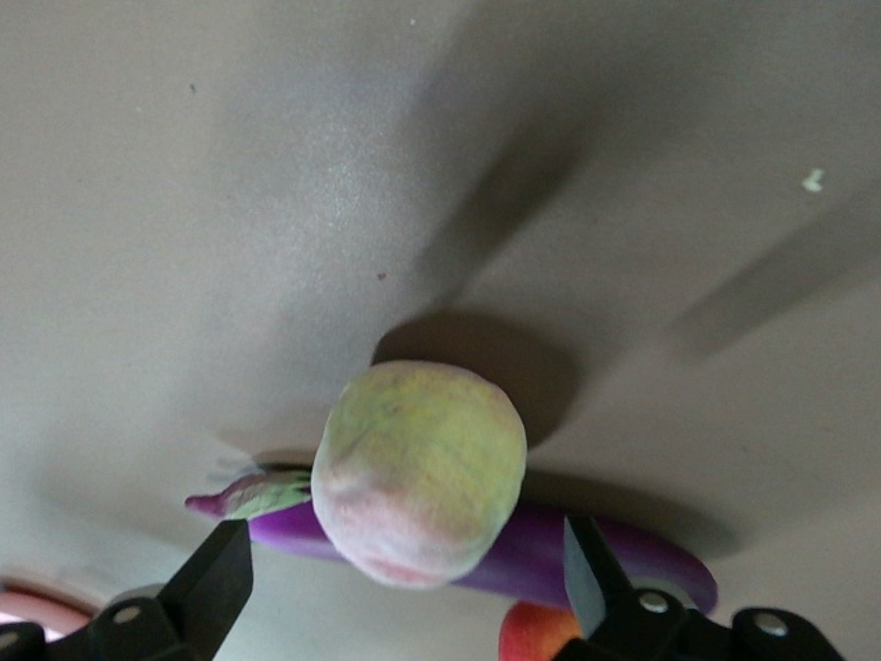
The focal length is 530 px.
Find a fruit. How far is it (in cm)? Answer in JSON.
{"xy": [420, 467], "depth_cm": 16.7}
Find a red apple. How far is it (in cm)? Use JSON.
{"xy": [537, 632], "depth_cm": 25.0}
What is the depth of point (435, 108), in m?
0.140
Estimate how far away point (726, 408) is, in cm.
18.2
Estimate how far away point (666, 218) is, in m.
0.144
